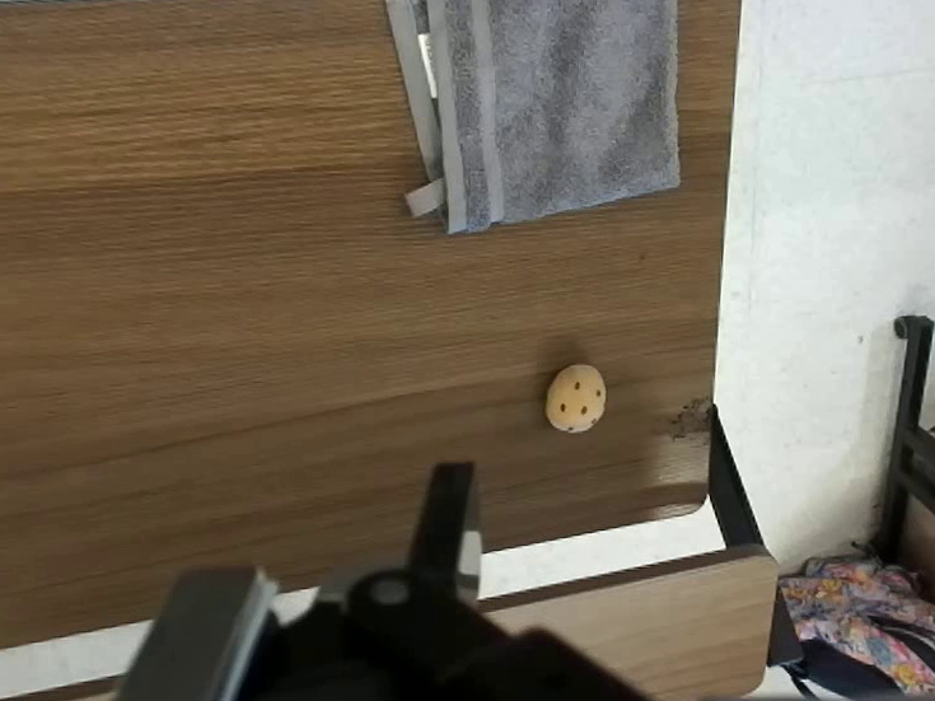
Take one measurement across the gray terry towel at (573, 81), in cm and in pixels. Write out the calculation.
Actual span ~ 16.1 cm
Endpoints: (438, 90), (675, 75)
Apparent span = sqrt((675 - 438)**2 + (90 - 75)**2) = 237 px
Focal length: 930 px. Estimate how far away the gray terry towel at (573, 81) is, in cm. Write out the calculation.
Distance = focal length * actual span / apparent span = 930 * 16.1 / 237 = 63.2 cm
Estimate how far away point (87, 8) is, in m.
0.53
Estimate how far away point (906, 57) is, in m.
1.34
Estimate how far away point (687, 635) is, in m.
0.69
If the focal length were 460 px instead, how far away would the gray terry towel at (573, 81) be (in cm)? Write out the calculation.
Distance = focal length * actual span / apparent span = 460 * 16.1 / 237 = 31.2 cm
